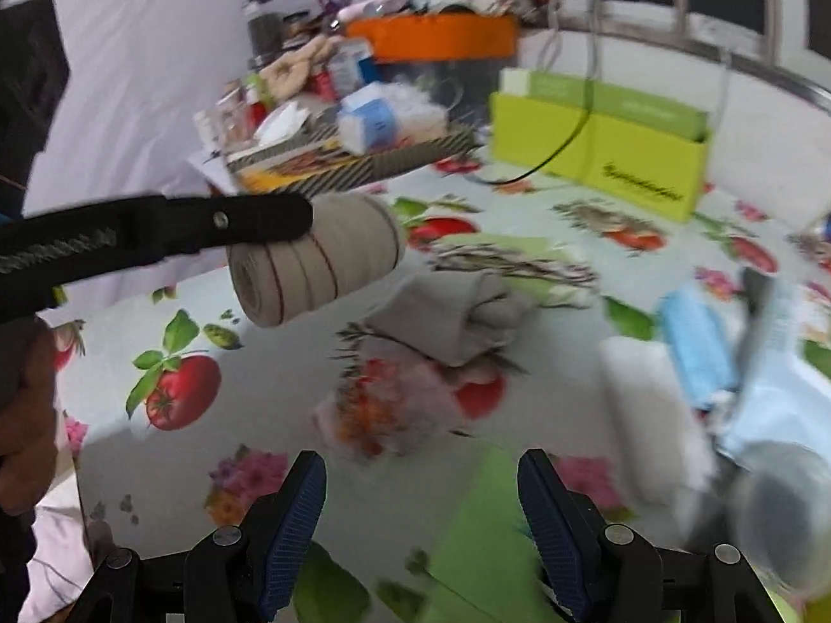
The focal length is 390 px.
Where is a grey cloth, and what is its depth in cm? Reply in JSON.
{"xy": [450, 315], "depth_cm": 21.6}
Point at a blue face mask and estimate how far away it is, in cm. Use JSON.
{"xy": [694, 333], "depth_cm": 20.2}
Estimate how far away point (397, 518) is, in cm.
17.5
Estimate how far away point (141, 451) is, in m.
0.21
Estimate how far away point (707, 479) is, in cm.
14.5
